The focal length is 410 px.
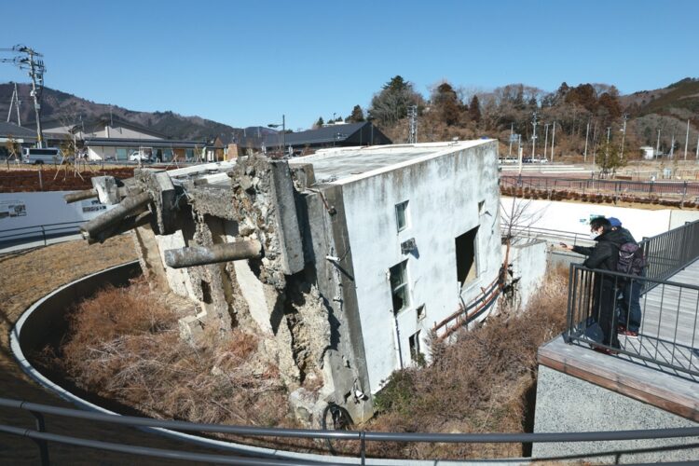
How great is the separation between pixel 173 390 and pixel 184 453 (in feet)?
26.2

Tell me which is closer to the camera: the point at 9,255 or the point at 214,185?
the point at 214,185

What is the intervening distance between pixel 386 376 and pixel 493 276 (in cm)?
679

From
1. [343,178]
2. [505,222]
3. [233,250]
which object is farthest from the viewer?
[505,222]

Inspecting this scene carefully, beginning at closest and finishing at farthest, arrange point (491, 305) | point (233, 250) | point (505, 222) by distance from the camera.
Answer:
1. point (233, 250)
2. point (491, 305)
3. point (505, 222)

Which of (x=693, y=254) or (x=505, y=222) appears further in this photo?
(x=505, y=222)

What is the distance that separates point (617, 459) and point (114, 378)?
10.5m

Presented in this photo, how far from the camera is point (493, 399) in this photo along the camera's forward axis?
30.2 feet

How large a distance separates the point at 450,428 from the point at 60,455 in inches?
268

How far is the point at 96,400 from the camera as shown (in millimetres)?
9664

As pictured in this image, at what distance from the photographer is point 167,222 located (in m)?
11.0

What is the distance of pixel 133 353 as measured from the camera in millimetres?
11125

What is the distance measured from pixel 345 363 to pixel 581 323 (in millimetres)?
4966

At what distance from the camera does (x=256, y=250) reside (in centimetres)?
802

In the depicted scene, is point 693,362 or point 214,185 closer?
point 693,362

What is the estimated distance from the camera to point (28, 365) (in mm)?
9523

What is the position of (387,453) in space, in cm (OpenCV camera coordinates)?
(71, 413, 773)

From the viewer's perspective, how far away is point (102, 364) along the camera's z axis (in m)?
10.7

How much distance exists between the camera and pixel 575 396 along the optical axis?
17.1 ft

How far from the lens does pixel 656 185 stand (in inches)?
1152

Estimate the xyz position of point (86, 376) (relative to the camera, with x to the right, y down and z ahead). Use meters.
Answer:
(-6.62, 3.60, 10.38)

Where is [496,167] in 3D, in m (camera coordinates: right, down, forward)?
(5.33, -2.39, 14.98)

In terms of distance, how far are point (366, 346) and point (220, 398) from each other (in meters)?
3.60
